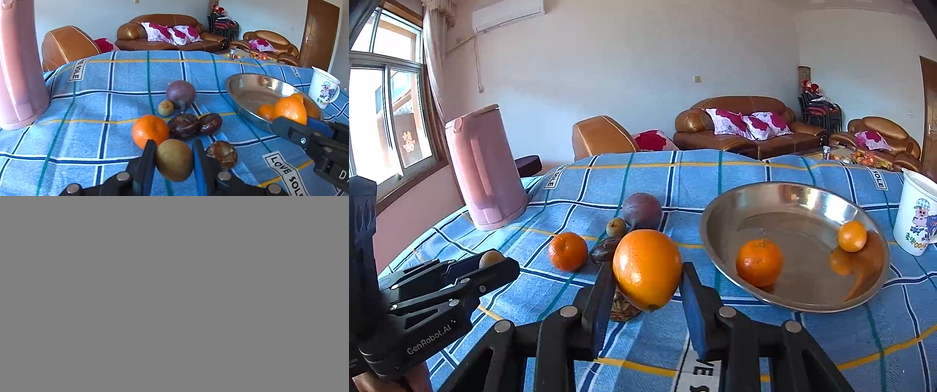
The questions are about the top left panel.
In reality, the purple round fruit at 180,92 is 5.2 cm wide.
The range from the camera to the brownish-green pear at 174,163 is 10.1 cm.
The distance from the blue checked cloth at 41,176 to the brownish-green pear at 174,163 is 17.5 cm.
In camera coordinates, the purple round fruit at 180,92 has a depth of 28.0 cm.
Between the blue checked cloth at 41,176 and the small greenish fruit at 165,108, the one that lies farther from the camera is the small greenish fruit.
